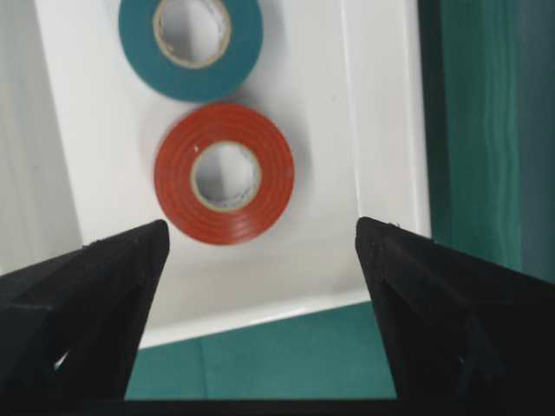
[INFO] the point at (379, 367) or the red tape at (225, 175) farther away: The point at (379, 367).
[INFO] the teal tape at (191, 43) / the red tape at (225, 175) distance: 7 cm.
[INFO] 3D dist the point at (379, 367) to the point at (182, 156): 18 cm.
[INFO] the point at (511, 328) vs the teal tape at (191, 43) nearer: The point at (511, 328).
